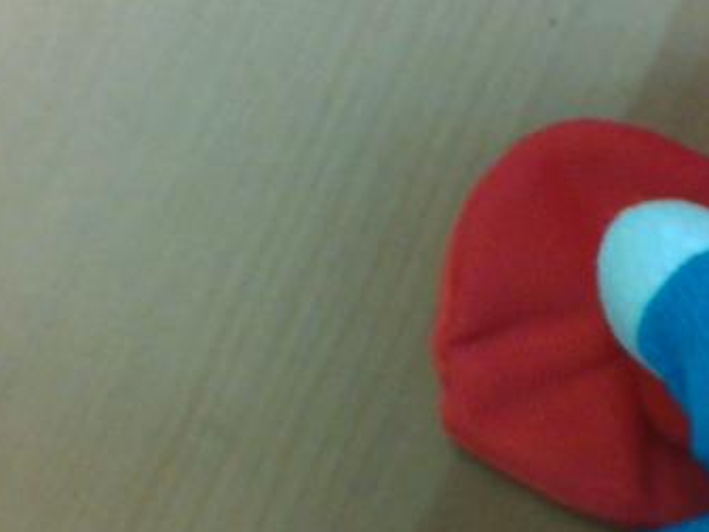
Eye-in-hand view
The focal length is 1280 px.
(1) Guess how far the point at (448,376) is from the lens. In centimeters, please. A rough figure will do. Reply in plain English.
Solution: The z-distance from the camera to the point at (448,376) is 17 cm.
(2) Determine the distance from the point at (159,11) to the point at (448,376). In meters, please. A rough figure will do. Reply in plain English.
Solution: The point at (448,376) lies at a distance from the point at (159,11) of about 0.07 m.
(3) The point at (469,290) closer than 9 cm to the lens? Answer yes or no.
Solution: No.
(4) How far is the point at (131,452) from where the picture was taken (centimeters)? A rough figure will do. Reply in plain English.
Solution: In this image, the depth of the point at (131,452) is roughly 18 cm.
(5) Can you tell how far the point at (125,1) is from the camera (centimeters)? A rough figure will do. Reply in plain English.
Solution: Seen from the camera, the point at (125,1) lies at a depth of 19 cm.
